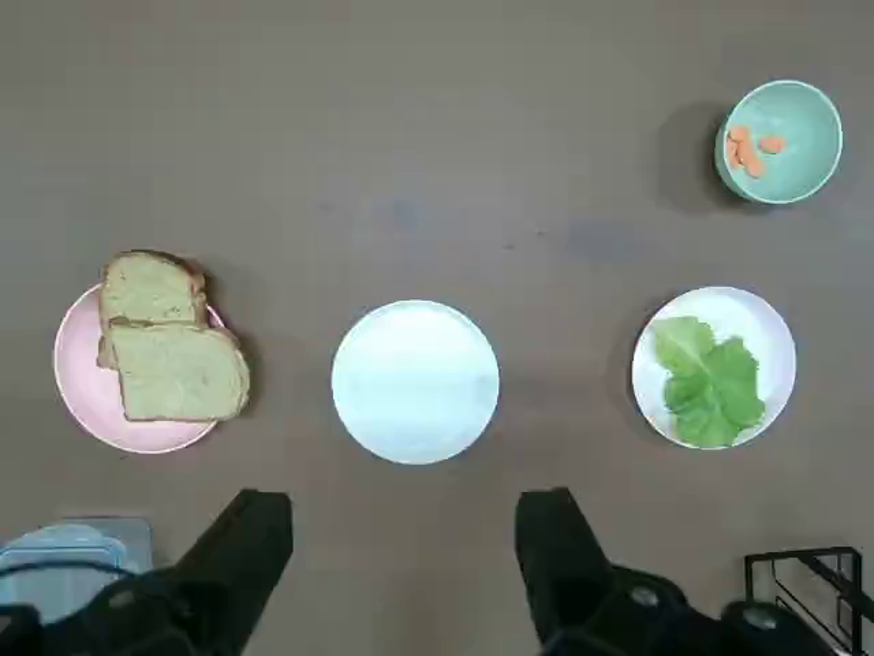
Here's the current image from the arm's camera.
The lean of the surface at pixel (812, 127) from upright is 35°.
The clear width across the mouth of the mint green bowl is 11.2cm.
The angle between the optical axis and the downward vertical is 6°.
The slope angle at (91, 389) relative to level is 22°.
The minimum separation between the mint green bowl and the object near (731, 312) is 9.2cm.
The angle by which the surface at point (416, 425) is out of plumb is 89°.
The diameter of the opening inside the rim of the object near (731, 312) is 17.0cm.
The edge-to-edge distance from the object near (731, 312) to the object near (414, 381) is 14.9cm.
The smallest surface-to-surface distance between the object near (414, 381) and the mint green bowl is 29.4cm.
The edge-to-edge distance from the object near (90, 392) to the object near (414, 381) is 13.5cm.
